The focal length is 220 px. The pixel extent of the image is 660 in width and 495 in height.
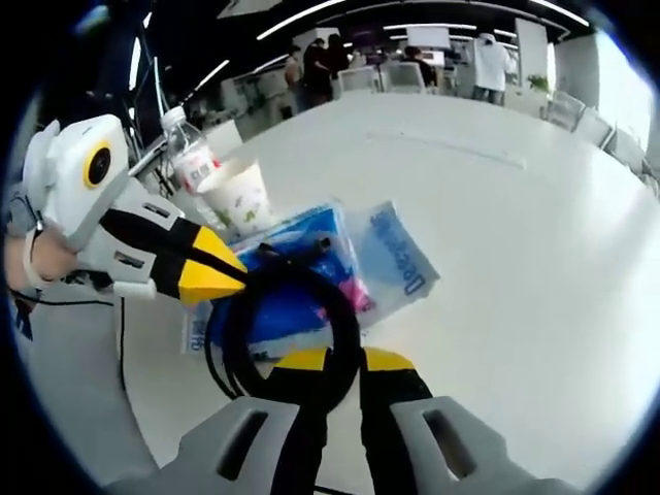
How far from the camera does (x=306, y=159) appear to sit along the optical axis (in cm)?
36.1

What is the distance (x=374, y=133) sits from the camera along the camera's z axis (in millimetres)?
390

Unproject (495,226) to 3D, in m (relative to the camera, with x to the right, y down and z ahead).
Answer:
(0.152, -0.024, 0.175)

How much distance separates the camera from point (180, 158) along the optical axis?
0.186 metres

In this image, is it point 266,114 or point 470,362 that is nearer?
point 470,362

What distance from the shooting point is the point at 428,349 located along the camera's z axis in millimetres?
123

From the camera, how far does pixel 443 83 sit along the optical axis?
1.891m

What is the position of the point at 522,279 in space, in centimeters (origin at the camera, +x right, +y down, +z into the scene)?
(14.9, 2.4, 13.2)

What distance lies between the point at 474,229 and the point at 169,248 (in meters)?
0.259

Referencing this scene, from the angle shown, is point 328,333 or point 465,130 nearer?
point 328,333

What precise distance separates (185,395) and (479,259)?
0.916 ft

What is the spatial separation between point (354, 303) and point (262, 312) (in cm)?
6.5

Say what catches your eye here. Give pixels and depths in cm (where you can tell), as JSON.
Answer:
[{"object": "cable", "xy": [309, 284]}, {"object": "clear printed packet", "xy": [397, 258]}, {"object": "blue bag", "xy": [289, 299], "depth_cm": 14.5}]

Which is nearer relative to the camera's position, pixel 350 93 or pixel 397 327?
pixel 397 327

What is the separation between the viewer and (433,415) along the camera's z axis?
0.160 ft

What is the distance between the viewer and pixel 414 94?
69.8 cm

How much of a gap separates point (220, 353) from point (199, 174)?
19.7 cm

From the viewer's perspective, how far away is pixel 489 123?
0.380 meters
